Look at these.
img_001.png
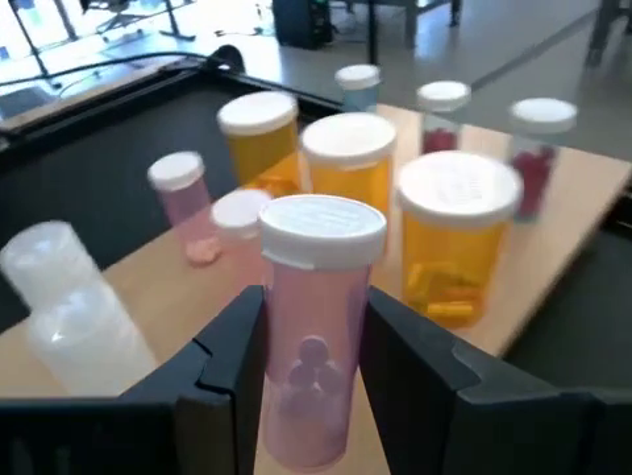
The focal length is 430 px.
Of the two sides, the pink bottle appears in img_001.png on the left.
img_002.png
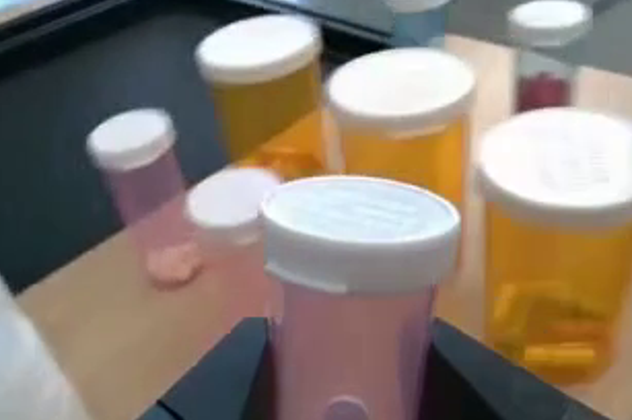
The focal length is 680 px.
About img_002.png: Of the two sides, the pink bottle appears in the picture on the left.
